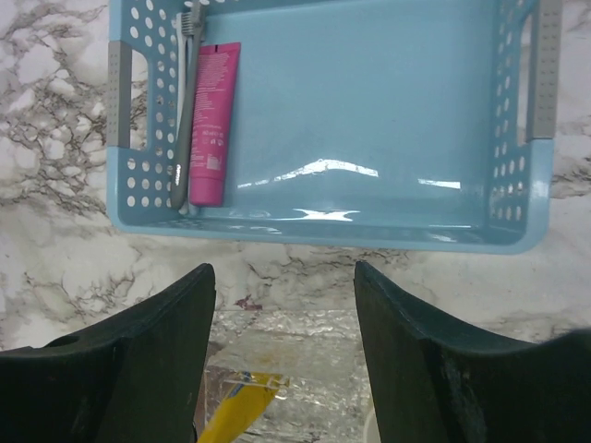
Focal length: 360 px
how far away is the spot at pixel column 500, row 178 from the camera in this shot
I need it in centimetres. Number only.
25.1
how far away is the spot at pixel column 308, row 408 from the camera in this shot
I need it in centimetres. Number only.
32.5
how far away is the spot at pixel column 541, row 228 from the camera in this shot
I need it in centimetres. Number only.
19.9
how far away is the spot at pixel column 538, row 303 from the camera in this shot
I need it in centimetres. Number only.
27.5
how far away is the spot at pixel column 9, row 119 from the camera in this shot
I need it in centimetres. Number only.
40.7
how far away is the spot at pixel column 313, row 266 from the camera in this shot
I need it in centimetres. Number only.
32.0
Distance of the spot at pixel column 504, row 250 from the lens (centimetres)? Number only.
20.3
